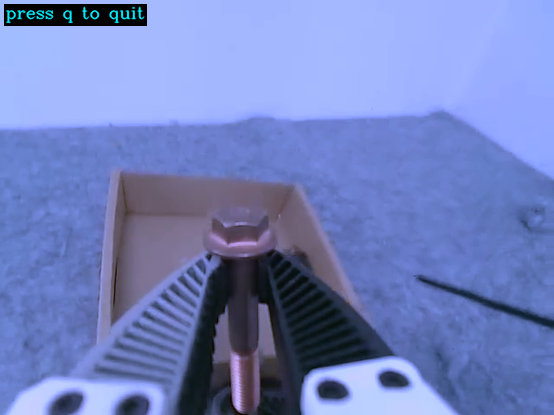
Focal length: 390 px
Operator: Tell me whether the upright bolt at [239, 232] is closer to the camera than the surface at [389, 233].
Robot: yes
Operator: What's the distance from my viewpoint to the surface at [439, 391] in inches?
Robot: 9.7 in
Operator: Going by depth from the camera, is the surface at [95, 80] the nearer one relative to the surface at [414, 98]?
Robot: yes
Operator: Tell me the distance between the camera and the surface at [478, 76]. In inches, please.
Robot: 26.1 in
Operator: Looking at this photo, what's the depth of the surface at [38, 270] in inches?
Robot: 10.0 in
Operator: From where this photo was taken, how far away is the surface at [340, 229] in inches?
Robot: 14.1 in
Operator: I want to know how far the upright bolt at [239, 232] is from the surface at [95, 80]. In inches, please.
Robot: 13.9 in
